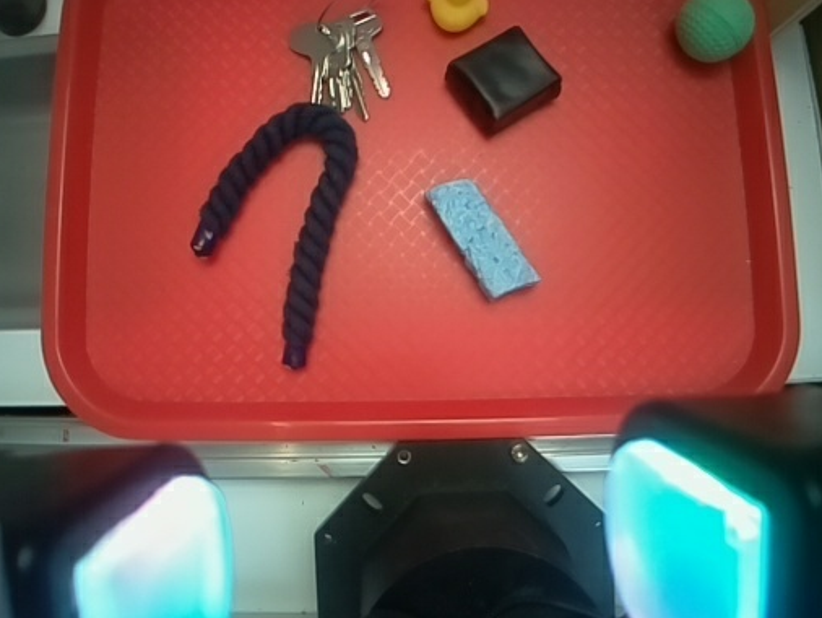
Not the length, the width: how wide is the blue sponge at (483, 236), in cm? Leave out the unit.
2.8
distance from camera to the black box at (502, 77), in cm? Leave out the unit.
28.4
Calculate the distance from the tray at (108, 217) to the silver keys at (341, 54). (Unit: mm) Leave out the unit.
161
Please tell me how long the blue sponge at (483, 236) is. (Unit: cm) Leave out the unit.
6.7
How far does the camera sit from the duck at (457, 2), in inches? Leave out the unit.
11.5
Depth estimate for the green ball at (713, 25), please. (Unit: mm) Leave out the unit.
283
